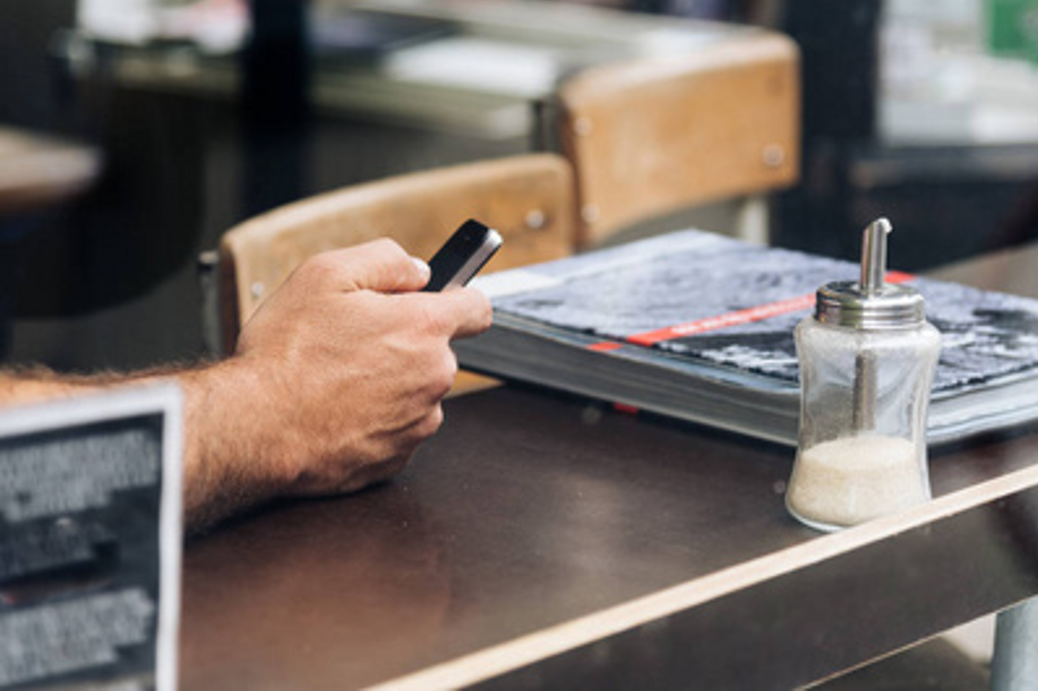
spatial distance the glass sugar shaker located at (x=864, y=397) to the black smartphone located at (x=462, y=256) (feet) = 0.7
the glass sugar shaker located at (x=864, y=397) length estimate (feet) = 0.5
the black notebook depth (from camera) (feet) = 4.8
the black smartphone observed depth (feet) = 4.7
the glass sugar shaker located at (x=864, y=397) width estimate (feet) = 0.2
